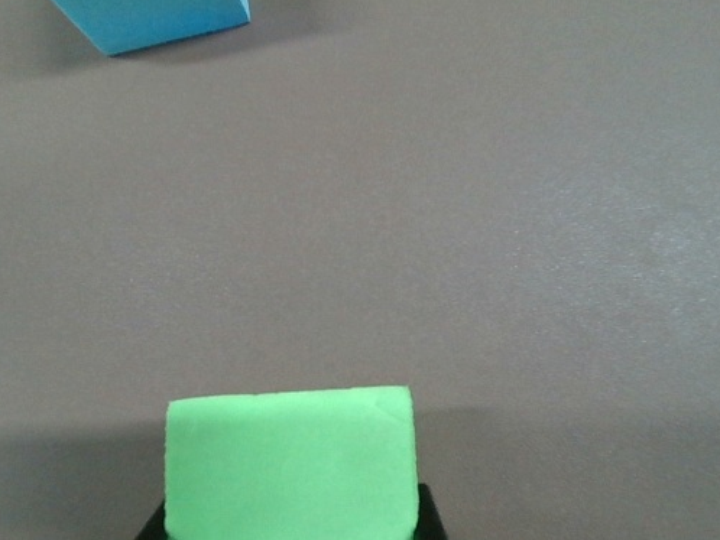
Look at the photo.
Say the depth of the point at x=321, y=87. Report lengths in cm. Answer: 20.5 centimeters
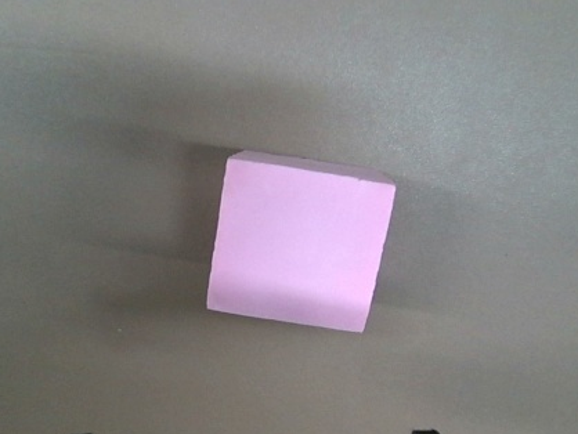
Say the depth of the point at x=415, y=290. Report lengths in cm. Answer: 26.4 centimeters
